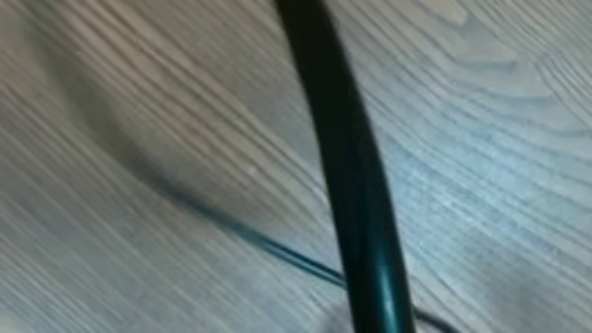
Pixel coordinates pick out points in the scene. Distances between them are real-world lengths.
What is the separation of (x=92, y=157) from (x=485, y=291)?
0.228 meters

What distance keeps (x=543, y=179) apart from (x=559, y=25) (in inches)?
3.57

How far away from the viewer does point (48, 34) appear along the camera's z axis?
1.313 feet

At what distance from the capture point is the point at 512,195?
0.408 m

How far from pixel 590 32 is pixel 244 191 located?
0.720 feet

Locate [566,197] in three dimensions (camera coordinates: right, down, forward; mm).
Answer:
(159, 18, 409)

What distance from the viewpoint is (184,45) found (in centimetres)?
40.2

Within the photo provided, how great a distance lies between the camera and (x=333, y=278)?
1.339 ft

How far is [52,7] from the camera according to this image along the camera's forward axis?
15.74 inches

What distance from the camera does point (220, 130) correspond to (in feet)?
1.326

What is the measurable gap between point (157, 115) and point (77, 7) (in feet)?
0.222

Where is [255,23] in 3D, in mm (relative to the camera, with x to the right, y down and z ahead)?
(-20, -77, 402)

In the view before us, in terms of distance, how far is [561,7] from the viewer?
15.90 inches

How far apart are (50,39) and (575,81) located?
288 millimetres

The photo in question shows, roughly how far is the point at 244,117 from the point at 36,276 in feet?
0.444

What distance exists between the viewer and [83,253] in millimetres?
405

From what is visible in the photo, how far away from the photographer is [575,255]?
410 mm

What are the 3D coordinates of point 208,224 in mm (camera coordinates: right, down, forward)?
(-45, 31, 406)
